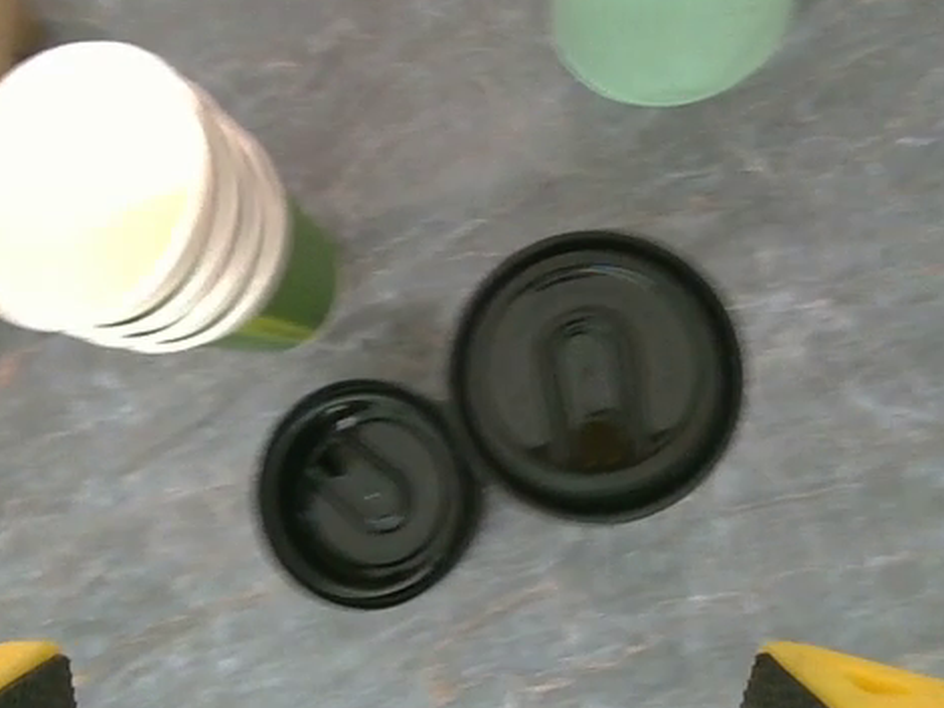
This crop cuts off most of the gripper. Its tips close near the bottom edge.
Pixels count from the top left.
Quick sanity check: is the loose black lid closer than 40 cm to the end effector tips?
yes
